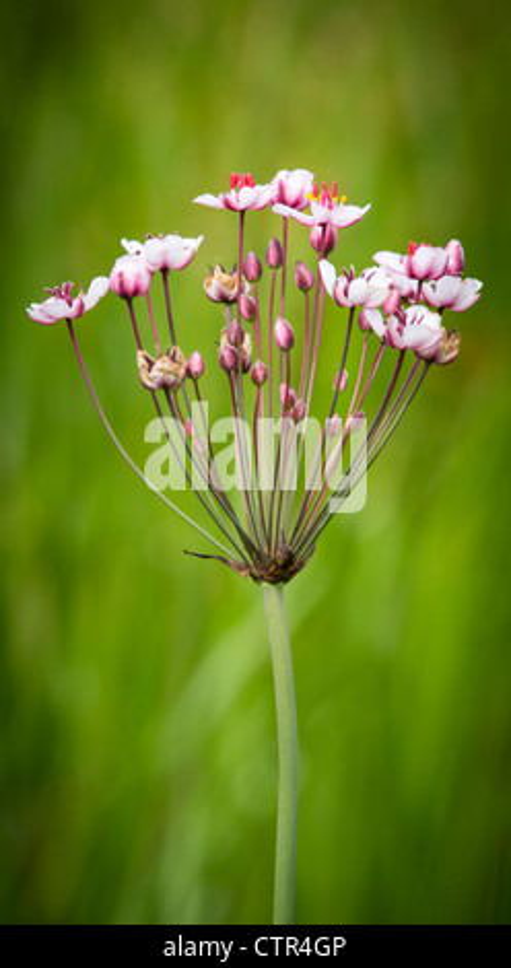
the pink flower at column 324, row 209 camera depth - 16.1 in
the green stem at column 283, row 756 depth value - 15.5 in
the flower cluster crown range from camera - 16.7 in
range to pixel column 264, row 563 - 15.8 in
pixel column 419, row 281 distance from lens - 16.0 in
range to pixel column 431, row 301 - 16.0 in
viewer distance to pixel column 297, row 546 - 15.9 in
